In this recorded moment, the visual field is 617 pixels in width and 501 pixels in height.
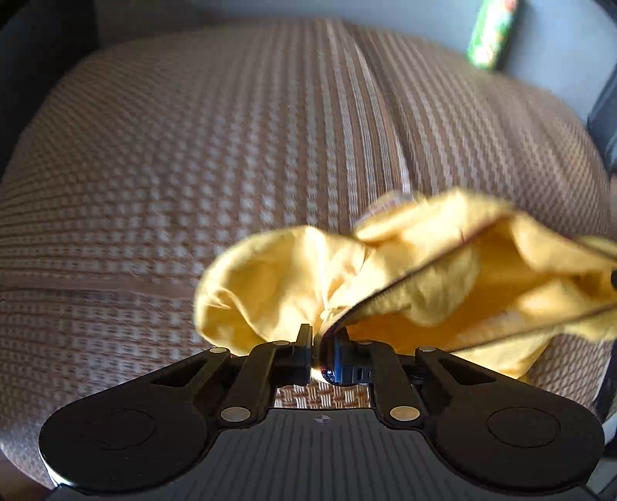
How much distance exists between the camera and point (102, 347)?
0.537ft

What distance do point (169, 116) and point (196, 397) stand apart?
269 mm

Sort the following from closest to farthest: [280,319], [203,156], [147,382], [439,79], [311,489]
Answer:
[311,489] → [147,382] → [280,319] → [203,156] → [439,79]

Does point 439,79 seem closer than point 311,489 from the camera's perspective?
No

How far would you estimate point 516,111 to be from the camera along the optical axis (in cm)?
32.5

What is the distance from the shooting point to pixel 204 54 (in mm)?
265

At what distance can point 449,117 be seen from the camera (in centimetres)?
29.1

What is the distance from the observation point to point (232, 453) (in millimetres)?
47

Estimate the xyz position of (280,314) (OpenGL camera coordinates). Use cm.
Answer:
(-2.1, -2.8, -16.0)

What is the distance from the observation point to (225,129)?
0.758ft

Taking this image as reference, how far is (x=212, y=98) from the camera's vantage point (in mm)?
242

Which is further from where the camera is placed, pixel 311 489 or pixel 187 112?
pixel 187 112

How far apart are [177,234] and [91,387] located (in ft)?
0.462

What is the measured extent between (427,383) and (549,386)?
253 millimetres

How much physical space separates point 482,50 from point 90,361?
676 millimetres

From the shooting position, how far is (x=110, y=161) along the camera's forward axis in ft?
0.673

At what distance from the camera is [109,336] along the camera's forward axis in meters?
0.167

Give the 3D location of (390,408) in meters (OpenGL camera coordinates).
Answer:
(0.018, -0.035, -0.062)

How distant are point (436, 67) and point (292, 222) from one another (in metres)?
0.348

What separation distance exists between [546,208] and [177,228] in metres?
0.400

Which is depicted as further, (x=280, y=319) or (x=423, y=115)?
(x=423, y=115)

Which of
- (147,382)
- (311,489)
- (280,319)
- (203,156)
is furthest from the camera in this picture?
(203,156)

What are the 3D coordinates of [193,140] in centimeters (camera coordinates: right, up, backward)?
(-11.2, 11.2, -22.3)
